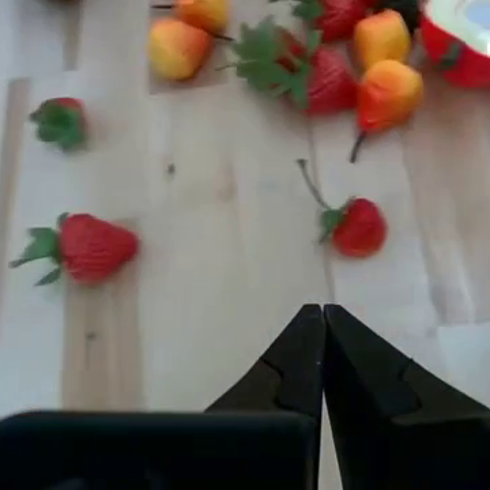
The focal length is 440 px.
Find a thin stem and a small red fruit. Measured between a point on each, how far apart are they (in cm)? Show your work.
Thin stem: at (302, 162), depth ≈ 22.8 cm
Small red fruit: at (91, 247), depth ≈ 20.3 cm
Difference across the image ≈ 10.8 cm
Depth difference = 22.8 - 20.3 = 2.5 cm
Total distance = √(difference across the image² + depth difference²) = √(10.8² + 2.5²) = 11.1 cm
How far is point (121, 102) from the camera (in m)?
0.251
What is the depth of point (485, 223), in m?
0.209
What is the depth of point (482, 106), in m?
0.227
